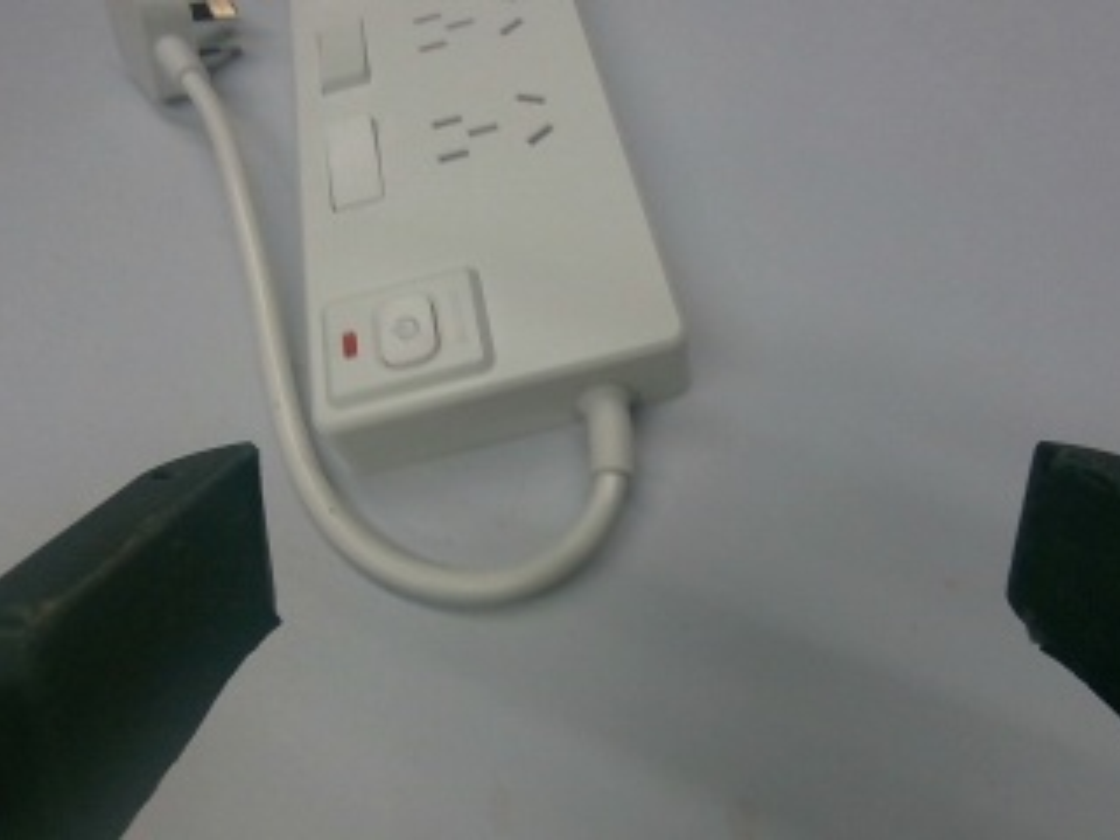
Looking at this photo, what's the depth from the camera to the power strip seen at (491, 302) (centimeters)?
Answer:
17 centimeters
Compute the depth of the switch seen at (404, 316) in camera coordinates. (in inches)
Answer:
7 inches
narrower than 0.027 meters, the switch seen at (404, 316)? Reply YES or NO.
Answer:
YES
